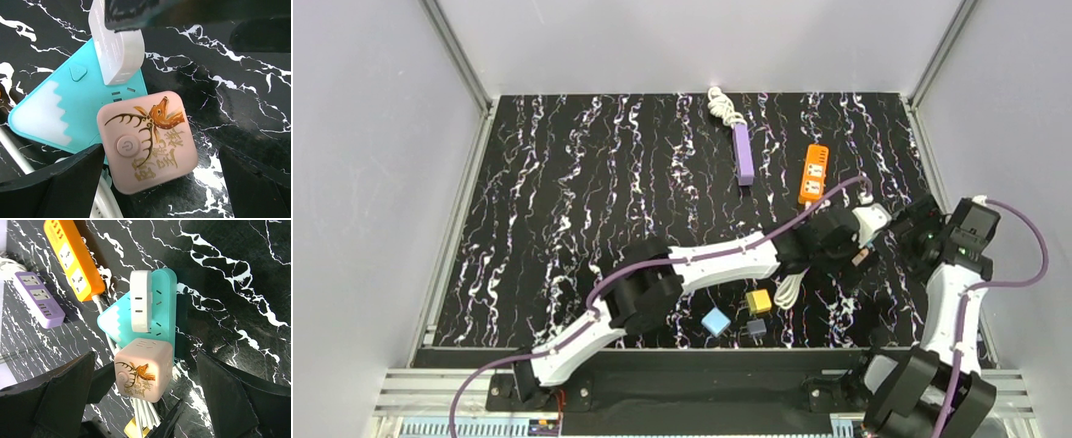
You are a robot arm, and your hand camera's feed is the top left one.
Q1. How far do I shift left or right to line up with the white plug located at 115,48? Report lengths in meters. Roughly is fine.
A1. Left: 0.03 meters.

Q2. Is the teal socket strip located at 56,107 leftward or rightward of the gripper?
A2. Left.

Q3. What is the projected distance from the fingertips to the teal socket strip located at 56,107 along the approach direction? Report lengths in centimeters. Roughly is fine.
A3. About 4 centimeters.

